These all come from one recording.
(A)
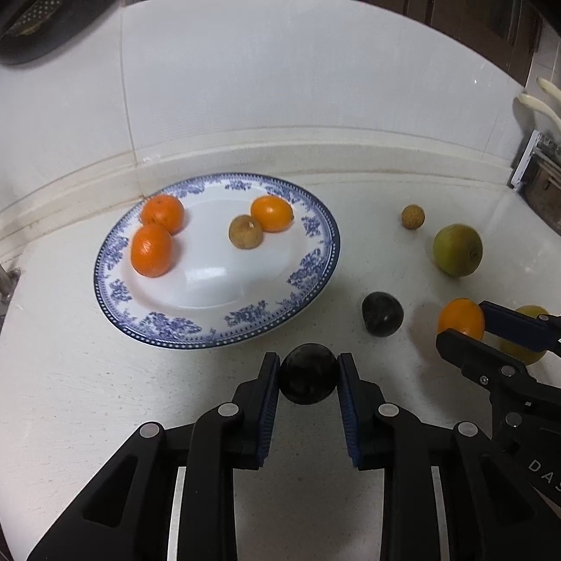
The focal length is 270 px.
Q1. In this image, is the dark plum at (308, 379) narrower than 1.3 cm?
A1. nope

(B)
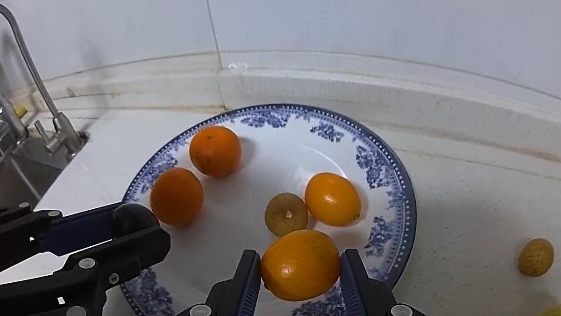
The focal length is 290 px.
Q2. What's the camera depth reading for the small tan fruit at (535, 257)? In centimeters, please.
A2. 13.1

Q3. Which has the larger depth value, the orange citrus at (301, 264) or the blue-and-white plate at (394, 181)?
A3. blue-and-white plate

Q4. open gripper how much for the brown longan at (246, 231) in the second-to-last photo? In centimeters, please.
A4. 2.8

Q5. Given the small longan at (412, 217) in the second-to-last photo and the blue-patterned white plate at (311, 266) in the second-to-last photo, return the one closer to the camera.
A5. blue-patterned white plate

